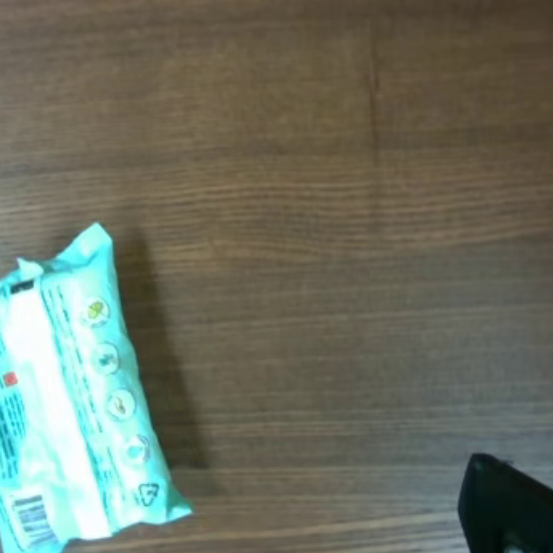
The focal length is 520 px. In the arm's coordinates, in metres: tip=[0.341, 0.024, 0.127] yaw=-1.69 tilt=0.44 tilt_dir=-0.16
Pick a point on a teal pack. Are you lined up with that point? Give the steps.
Teal pack: pixel (31, 330)
Where the gripper would land: (204, 366)
Gap right in the image ≈ -0.069 m
Gap up in the image ≈ 0.018 m
Image right, in the arm's axes = (cos(yaw), sin(yaw)) = (cos(-1.69), sin(-1.69)) = (-0.119, -0.993)
Image up, in the arm's axes = (-sin(yaw), cos(yaw)) = (0.993, -0.119)
Move = gap right × image right + gap up × image up = -0.069 × (-0.119, -0.993) + 0.018 × (0.993, -0.119) = (0.026, 0.066) m
New position = tip + move = (0.341, 0.024) + (0.026, 0.066) = (0.367, 0.090) m
Distance to move = √(0.026² + 0.066²) = 0.071 m
Lined up (within 0.02 m)? 0.071 ≥ 0.02, so no
